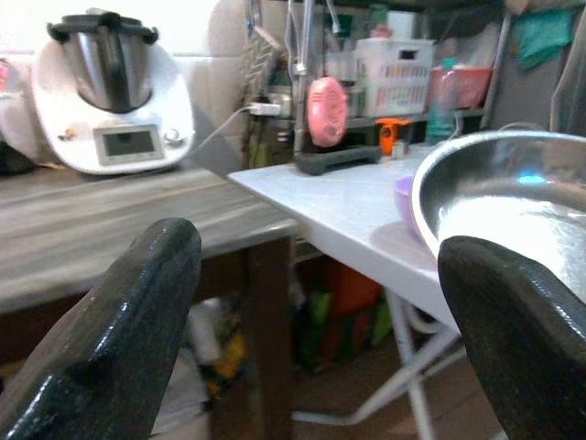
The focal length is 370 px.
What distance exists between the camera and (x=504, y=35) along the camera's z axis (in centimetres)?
101.2

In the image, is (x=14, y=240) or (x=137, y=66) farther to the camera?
(x=137, y=66)

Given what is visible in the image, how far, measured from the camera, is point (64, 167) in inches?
30.73

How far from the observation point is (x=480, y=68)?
104.3 centimetres

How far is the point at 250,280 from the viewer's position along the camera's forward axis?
505mm

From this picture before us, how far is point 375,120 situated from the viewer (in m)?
0.909

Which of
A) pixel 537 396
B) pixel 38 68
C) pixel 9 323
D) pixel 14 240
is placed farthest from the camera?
pixel 38 68

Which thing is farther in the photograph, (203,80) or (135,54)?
(203,80)

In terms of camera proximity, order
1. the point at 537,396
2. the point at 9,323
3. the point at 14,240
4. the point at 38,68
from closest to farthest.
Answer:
the point at 537,396, the point at 9,323, the point at 14,240, the point at 38,68

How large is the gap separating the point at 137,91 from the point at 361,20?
567 millimetres

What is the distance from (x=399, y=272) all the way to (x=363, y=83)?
2.134 ft

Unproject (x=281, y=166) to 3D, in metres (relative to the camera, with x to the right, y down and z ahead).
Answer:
(-0.031, -0.111, 0.769)

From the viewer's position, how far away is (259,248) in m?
0.490

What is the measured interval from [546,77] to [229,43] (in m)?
0.848

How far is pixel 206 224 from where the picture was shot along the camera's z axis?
0.495 m

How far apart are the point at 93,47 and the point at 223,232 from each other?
47.8cm

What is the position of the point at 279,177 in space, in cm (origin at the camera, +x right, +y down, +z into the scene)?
(-3.2, -8.1, 70.9)

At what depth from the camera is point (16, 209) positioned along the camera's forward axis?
0.569 meters

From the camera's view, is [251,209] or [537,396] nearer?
[537,396]

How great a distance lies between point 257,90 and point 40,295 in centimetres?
67.9

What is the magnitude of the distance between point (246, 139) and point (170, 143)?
0.299m

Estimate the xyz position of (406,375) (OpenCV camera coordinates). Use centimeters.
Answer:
(22.3, 31.7, 75.4)

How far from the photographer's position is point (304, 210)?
0.538 m
